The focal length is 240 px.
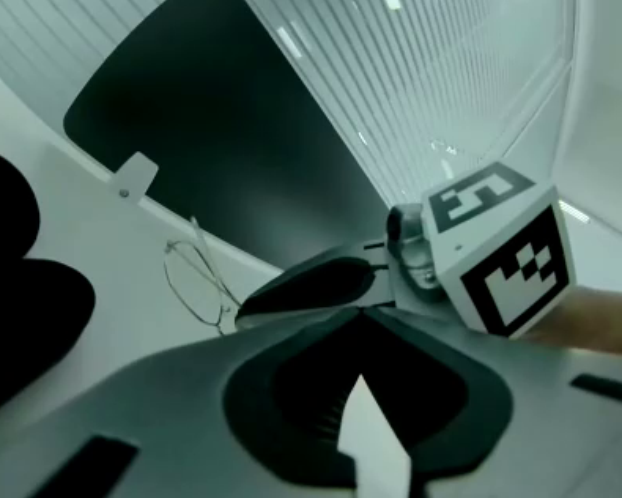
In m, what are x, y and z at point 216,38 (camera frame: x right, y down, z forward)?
(-0.105, -0.202, 0.177)

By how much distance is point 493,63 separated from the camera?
1.240 feet

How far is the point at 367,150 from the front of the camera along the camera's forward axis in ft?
1.328

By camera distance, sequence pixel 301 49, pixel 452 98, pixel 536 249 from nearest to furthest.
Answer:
pixel 536 249 → pixel 301 49 → pixel 452 98

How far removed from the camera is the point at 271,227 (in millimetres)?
381

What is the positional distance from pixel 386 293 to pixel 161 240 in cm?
26.0

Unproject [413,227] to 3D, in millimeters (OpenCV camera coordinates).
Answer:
(59, -11, 130)

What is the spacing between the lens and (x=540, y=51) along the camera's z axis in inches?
15.94

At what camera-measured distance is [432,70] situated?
13.14 inches

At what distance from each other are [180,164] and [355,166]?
0.250m

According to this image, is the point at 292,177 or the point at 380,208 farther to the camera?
the point at 380,208

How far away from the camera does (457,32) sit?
0.290 meters

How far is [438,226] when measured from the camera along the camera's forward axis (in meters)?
0.102

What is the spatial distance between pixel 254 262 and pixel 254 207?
0.360 feet

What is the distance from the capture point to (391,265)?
14.3cm

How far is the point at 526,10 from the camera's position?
0.924 feet

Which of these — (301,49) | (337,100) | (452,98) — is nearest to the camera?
(301,49)

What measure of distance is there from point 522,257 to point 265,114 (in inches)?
11.13

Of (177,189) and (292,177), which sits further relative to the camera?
(292,177)

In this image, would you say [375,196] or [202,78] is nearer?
[202,78]

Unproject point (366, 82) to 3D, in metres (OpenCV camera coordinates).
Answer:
(0.081, -0.262, 0.309)

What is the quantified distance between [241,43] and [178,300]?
27.0 centimetres
